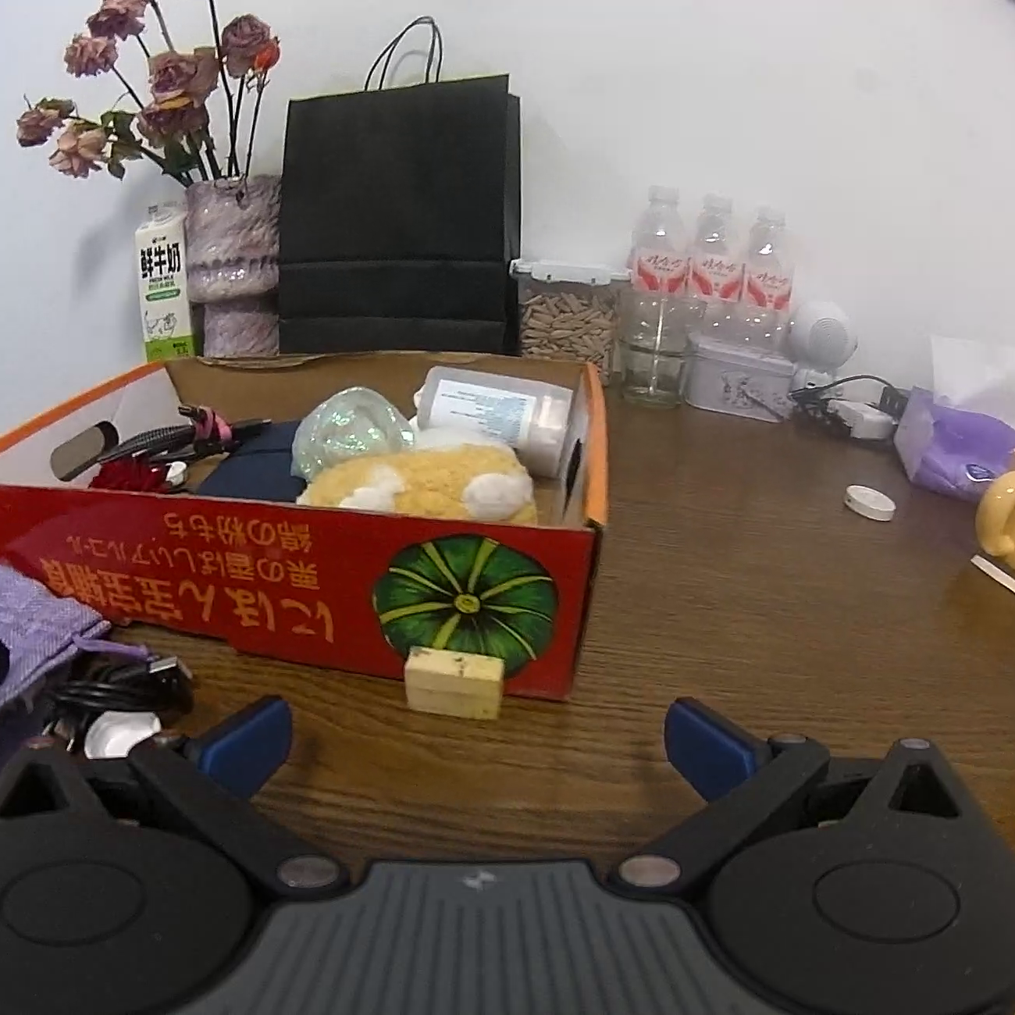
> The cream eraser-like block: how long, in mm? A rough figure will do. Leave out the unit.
33
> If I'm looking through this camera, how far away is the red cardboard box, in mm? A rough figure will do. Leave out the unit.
191
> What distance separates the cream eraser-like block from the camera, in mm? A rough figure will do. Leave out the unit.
189
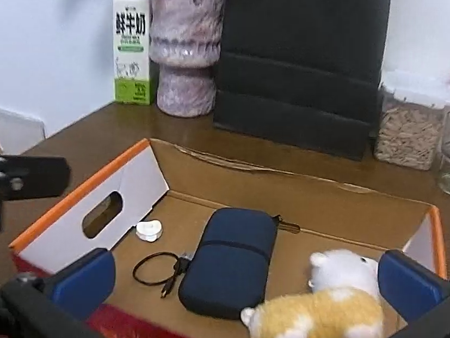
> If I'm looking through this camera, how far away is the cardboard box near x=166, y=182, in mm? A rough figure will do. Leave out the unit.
485
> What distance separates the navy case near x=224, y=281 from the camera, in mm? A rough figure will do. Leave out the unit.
339
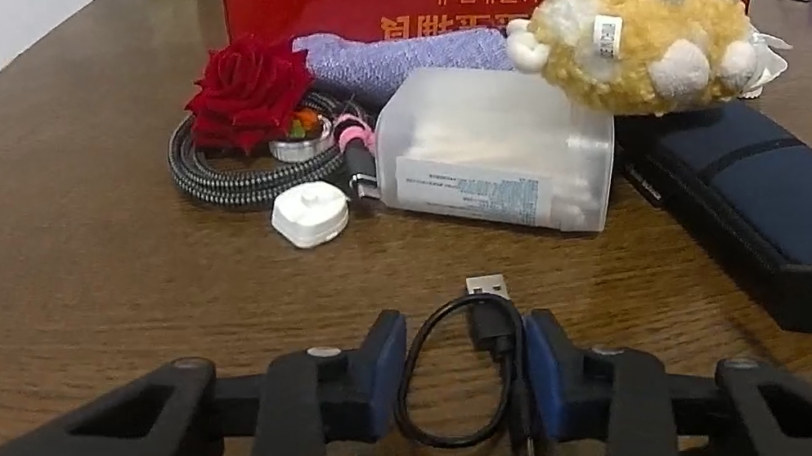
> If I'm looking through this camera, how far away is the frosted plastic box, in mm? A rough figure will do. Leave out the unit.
212
